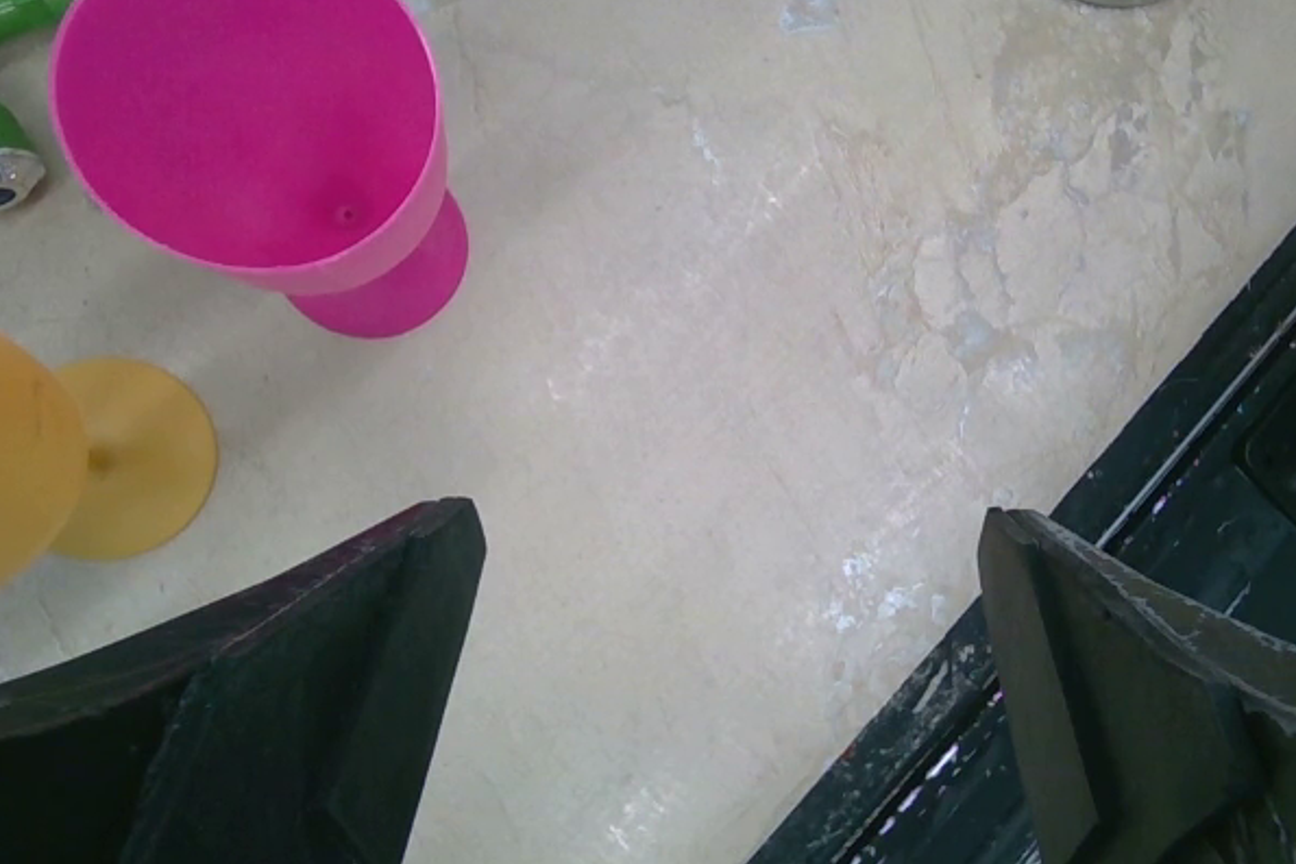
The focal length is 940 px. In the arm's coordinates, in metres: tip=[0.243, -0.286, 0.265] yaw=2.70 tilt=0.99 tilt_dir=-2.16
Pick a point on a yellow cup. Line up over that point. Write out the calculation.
Yellow cup: at (9, 460)
Where the gripper would land: (620, 504)
Error right in the image ≈ -0.148 m
Error up in the image ≈ 0.011 m
Image right, in the arm's axes = (cos(yaw), sin(yaw)) = (cos(2.70), sin(2.70)) = (-0.904, 0.427)
Image up, in the arm's axes = (-sin(yaw), cos(yaw)) = (-0.427, -0.904)
Move = error right · image right + error up · image up = -0.148 · (-0.904, 0.427) + 0.011 · (-0.427, -0.904) = (0.129, -0.073) m
Goal = tip + move = (0.243, -0.286) + (0.129, -0.073) = (0.372, -0.359) m
Distance to move = √(0.129² + (-0.073)²) = 0.148 m
Lined up already (within 0.02 m)? 0.148 ≥ 0.02, so no
